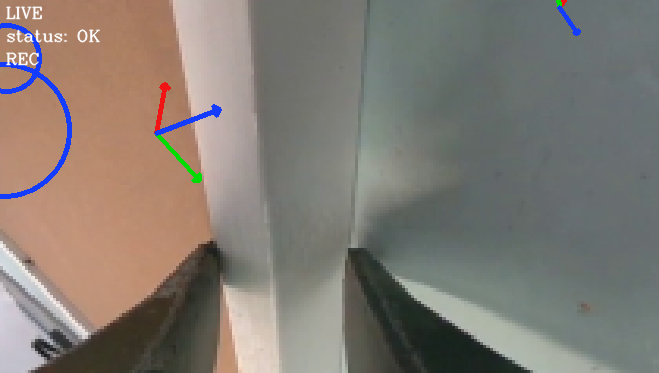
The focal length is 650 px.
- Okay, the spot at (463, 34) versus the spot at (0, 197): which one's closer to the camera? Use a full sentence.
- Checking the spot at (463, 34) against the spot at (0, 197), the one with less depth is the spot at (463, 34).
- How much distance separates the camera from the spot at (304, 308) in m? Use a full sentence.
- The spot at (304, 308) sits 0.151m from the camera.
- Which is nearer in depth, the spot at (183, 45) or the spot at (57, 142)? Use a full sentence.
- Looking at the spot at (183, 45) and the spot at (57, 142), what sits nearer the lens is the spot at (183, 45).
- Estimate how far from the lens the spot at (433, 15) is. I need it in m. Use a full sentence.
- The spot at (433, 15) is at a depth of 0.096m.
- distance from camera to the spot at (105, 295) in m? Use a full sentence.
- From the viewpoint of this photo, the spot at (105, 295) is 0.321m away.
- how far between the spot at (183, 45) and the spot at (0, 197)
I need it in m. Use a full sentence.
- The Euclidean distance from the spot at (183, 45) to the spot at (0, 197) measures 0.309m.
